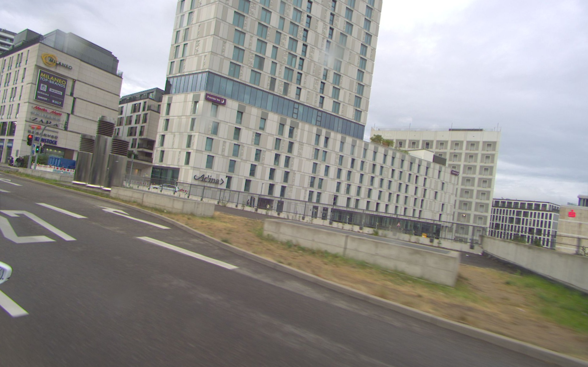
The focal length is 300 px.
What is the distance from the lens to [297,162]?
2416 inches

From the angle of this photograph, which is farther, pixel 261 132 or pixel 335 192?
pixel 335 192

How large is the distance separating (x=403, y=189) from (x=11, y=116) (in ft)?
280

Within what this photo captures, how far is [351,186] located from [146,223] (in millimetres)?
61990

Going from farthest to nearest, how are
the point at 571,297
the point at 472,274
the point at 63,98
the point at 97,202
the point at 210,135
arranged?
1. the point at 63,98
2. the point at 210,135
3. the point at 97,202
4. the point at 472,274
5. the point at 571,297

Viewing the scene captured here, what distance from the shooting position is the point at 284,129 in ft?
195

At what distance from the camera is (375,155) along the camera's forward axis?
72.8 metres

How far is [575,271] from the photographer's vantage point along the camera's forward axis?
8.06 metres

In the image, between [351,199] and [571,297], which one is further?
[351,199]

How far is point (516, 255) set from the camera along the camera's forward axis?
11.9m

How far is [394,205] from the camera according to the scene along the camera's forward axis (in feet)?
251

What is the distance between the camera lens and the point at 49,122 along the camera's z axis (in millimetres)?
55554

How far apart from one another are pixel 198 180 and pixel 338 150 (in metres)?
30.8

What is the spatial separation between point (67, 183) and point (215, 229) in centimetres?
1731

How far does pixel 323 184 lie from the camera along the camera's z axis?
2552 inches

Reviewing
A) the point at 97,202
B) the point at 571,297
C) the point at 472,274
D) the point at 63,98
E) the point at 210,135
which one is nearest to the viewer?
the point at 571,297

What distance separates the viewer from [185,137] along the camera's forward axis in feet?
174

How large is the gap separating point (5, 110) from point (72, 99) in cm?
1424

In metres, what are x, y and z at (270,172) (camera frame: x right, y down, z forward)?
(-4.85, -3.68, 58.36)

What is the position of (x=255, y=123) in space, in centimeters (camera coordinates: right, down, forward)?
(-748, -1223, 5639)

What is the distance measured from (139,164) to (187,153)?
2550 centimetres

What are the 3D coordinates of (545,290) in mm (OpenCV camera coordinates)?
(6272, 2390, 7576)

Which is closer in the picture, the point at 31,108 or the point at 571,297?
the point at 571,297
